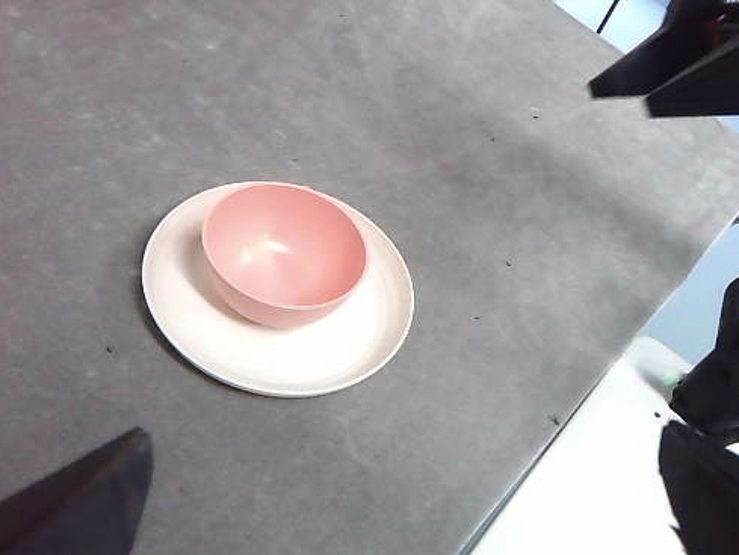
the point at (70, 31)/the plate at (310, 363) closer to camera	the plate at (310, 363)
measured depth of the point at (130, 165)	589 mm
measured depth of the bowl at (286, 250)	552 mm
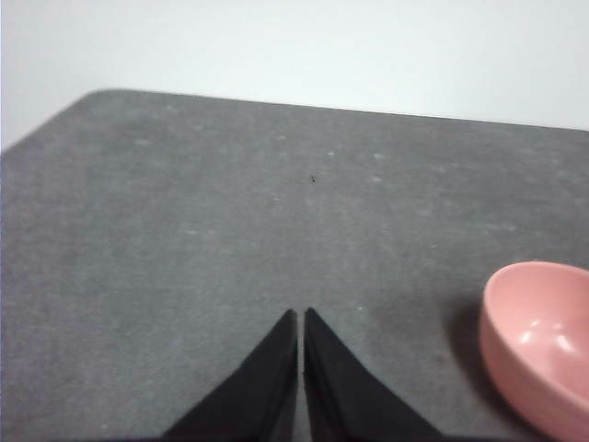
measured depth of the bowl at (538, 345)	287 mm
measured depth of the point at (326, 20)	658 mm
